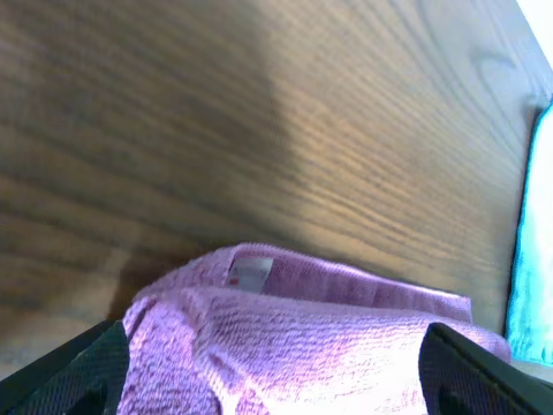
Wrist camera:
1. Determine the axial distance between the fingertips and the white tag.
Around 54mm.
